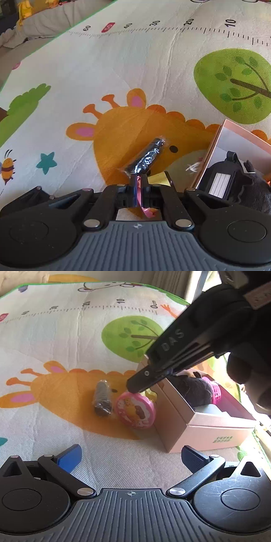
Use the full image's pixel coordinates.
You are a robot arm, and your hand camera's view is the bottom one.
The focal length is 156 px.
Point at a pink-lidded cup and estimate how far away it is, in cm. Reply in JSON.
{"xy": [134, 411], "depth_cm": 19.5}
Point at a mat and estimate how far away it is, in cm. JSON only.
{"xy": [47, 344], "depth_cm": 31.3}
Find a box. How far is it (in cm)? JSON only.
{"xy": [197, 429], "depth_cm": 17.7}
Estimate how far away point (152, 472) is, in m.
0.165
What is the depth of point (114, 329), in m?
0.348
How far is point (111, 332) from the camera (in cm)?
34.6
